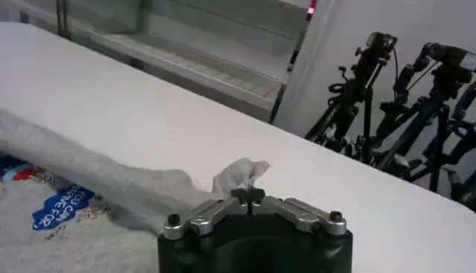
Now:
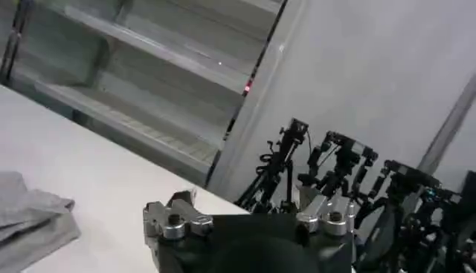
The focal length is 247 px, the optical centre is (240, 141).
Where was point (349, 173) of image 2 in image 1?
[453, 97]
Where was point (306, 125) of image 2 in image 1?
[395, 39]
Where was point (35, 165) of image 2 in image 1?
[91, 110]
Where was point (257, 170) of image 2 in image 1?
[329, 102]
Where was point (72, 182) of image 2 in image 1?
[129, 125]
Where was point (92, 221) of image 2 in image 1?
[153, 166]
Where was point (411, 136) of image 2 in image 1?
out of view
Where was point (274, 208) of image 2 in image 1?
[349, 144]
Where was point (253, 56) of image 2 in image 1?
out of view
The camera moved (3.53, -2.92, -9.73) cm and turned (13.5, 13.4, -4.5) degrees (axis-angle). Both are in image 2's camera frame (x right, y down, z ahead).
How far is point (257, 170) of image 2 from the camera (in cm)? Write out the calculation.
Match in image 1: (329, 102)
Lens distortion: small
Without the rotation = (329, 102) rotated by (-13.5, -13.4, 4.5) degrees = (268, 166)
Shift in x = 268 - 257 = 11 px
Pixels from centre = 268 - 240 = 28 px
Depth = (focal length * move right - pixels from centre * move ahead) / shift = (247 * 3.53 - 28 * (-9.73)) / 11 = (871.91 - (-272.44)) / 11 = 1144.35 / 11 = 104.0 cm
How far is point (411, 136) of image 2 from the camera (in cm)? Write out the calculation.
Match in image 1: out of view, so can't triangulate
Estimated depth: about 144.5 cm
